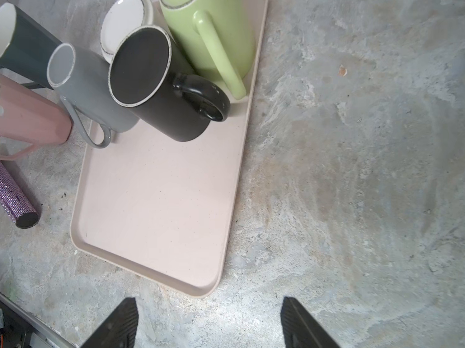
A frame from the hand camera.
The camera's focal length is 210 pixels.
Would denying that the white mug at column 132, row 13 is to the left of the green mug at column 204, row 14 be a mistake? Yes
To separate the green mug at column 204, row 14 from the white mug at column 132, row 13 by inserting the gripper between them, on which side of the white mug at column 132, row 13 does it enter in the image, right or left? Right
